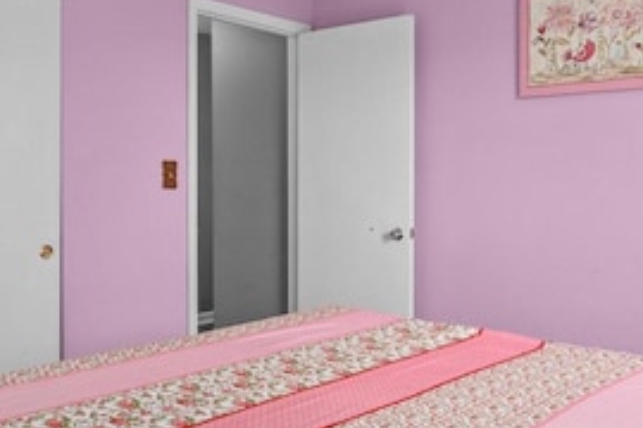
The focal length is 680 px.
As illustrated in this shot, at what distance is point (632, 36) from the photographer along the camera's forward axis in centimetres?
286

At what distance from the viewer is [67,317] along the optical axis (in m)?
2.94

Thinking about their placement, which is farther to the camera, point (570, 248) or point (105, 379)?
point (570, 248)

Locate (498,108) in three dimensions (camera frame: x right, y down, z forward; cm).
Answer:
(86, -52, 328)

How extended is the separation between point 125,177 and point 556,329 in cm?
209

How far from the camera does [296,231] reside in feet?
13.1

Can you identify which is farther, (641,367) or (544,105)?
(544,105)

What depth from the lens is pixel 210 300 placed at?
5.35 m

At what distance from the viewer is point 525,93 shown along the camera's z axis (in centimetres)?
318

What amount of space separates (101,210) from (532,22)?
215cm

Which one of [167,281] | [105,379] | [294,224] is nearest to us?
[105,379]

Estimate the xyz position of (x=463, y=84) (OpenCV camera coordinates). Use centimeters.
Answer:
(71, -66, 341)

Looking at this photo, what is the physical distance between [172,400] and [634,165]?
88.4 inches

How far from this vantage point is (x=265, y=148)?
4713 millimetres

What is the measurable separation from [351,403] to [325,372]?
8.8 inches

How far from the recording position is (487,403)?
1.52 metres

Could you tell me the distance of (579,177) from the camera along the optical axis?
304 cm

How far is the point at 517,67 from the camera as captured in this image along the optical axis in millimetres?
3210

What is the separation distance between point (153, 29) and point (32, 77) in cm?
67

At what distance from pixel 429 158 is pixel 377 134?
1.00ft

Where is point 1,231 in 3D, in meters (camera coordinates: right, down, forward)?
(-1.28, 0.07, 2.73)

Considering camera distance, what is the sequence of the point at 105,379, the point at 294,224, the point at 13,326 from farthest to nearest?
the point at 294,224
the point at 13,326
the point at 105,379

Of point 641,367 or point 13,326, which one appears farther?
point 13,326
